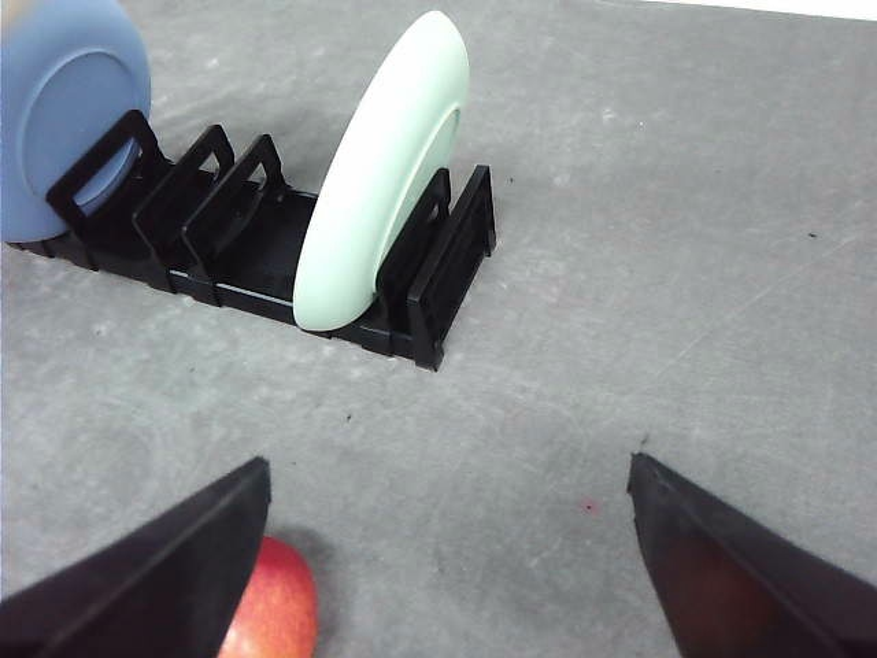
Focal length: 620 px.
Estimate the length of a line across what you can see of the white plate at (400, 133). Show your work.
True span ≈ 18.1 cm
Edge pixels: (303, 326), (457, 31)
Apparent span = √((457 - 303)² + (326 - 31)²) = 333 px
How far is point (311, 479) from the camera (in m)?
0.38
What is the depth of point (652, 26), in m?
0.61
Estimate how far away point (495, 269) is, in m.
0.46
